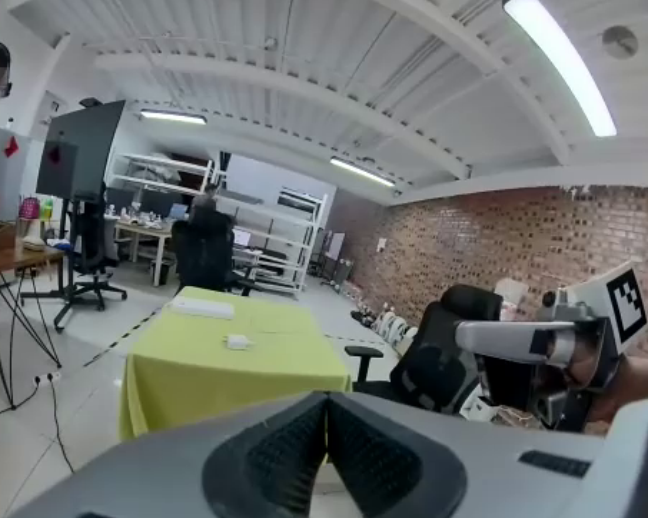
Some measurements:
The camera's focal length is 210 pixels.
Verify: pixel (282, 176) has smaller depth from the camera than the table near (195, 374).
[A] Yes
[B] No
B
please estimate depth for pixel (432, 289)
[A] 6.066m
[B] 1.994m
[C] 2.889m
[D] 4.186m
C
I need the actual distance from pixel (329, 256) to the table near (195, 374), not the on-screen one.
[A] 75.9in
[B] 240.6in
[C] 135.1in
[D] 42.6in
B
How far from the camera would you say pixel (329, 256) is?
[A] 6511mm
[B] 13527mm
A
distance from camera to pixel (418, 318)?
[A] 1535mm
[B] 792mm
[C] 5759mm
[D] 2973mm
D
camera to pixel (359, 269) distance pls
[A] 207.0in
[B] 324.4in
A
